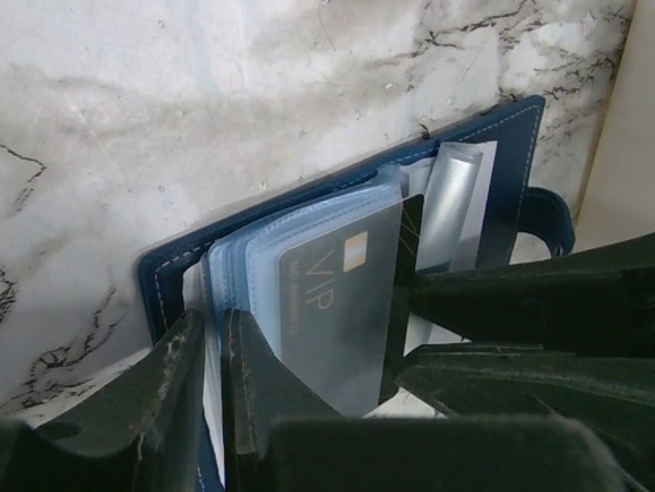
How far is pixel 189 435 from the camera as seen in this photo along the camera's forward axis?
0.358ft

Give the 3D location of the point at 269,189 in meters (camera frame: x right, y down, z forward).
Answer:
(-0.016, -0.015, 0.150)

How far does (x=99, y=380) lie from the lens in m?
0.137

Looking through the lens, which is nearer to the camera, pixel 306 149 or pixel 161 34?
pixel 161 34

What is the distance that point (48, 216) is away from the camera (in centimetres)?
11.0

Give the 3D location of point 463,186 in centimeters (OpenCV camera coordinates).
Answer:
(4.2, -1.9, 18.9)

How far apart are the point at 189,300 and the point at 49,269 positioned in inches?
1.52

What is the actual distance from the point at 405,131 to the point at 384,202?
2.6 cm

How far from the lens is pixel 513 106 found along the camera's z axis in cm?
21.1

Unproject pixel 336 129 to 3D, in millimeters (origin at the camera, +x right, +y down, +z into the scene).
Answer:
(2, -32, 158)

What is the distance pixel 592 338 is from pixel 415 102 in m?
0.090

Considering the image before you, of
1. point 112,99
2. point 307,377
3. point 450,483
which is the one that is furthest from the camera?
point 307,377

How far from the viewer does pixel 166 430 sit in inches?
2.97

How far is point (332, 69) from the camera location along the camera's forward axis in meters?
0.148

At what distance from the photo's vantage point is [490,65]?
0.195 meters

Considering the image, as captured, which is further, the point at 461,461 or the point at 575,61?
the point at 575,61

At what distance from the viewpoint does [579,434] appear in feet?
0.121

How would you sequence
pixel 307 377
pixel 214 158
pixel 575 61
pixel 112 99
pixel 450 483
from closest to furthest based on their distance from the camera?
pixel 450 483
pixel 112 99
pixel 214 158
pixel 307 377
pixel 575 61

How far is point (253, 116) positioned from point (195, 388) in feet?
0.214

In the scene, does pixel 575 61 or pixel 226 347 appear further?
pixel 575 61

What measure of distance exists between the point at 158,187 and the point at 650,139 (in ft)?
0.713

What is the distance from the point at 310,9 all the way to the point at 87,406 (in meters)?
0.102

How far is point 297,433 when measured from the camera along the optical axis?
0.114 ft
